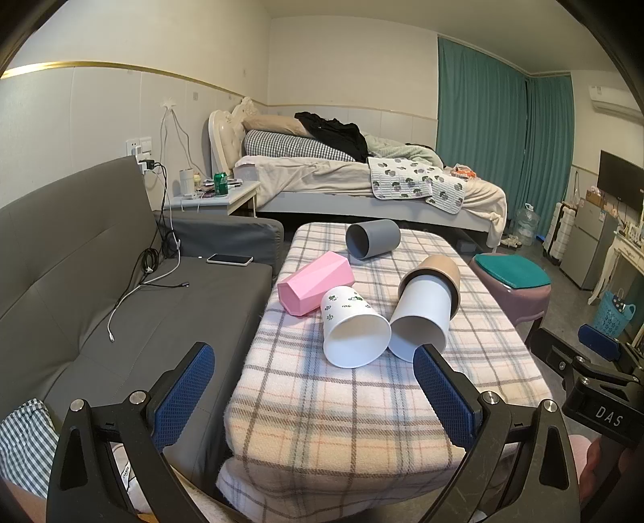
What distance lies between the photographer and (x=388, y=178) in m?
1.426

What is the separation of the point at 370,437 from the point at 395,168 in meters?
1.591

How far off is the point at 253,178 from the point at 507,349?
1589 millimetres

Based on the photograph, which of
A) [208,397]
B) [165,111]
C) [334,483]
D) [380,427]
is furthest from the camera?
[165,111]

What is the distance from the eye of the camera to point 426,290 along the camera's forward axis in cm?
27.0

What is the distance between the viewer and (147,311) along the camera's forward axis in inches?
23.80

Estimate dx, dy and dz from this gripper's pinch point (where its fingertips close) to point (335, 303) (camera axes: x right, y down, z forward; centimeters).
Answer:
(2.4, -0.4, 13.9)

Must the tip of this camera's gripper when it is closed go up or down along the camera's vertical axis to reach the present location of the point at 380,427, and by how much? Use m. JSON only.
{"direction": "down", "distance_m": 0.107}

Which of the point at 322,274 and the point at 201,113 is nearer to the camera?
the point at 322,274

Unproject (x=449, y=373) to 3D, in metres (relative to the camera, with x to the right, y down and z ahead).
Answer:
(0.051, 0.037, 0.079)

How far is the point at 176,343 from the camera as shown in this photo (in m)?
0.522

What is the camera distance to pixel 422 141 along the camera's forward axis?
2541 mm

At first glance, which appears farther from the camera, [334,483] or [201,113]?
[201,113]

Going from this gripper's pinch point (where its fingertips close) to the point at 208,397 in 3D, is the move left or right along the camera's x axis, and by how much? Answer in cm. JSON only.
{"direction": "left", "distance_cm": 20.6}

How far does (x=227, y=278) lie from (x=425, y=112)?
3059 millimetres

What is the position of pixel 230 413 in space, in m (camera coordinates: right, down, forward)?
(-0.081, 0.134, 0.203)

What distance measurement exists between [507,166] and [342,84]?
99.65 inches

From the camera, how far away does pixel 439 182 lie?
138.9 centimetres

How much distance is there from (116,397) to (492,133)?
4.087 meters

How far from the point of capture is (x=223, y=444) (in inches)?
14.91

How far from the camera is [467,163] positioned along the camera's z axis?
258.6cm

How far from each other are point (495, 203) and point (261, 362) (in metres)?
1.866

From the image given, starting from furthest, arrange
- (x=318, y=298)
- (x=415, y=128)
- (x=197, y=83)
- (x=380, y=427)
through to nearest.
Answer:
(x=415, y=128) > (x=197, y=83) > (x=318, y=298) > (x=380, y=427)

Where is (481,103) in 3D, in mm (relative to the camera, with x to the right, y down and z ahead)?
(2237, -2290, 2125)

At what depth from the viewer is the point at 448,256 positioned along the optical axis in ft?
1.697

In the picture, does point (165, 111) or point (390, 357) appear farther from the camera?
point (165, 111)

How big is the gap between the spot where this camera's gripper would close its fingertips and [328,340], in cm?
11.5
